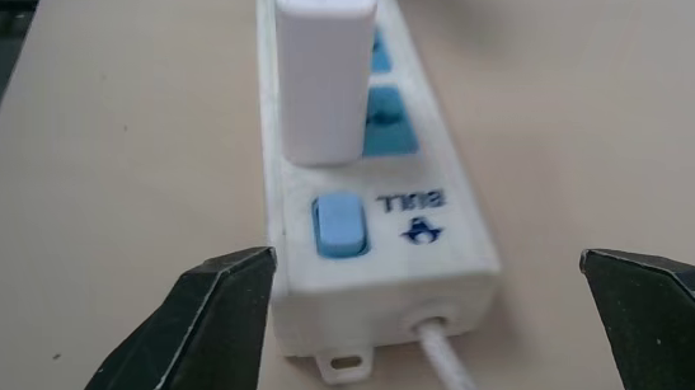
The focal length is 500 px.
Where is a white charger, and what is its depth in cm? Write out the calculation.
Position in the image: (322, 50)
Edge pixels: (277, 53), (371, 49)
Size in the image = √((371 - 277)² + (53 - 49)²) = 94 px
True size ≈ 2.3 cm
Depth = focal length × true size / size in the image = 500 × 2.3 / 94 = 12.2 cm
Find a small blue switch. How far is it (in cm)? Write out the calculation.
Position in the image: (339, 225)
Edge pixels: (314, 228), (366, 221)
Size in the image = √((366 - 314)² + (228 - 221)²) = 52 px
True size ≈ 1.3 cm
Depth = focal length × true size / size in the image = 500 × 1.3 / 52 = 12.5 cm
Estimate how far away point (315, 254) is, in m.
0.124
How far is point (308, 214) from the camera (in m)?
0.133
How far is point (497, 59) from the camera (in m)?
0.229
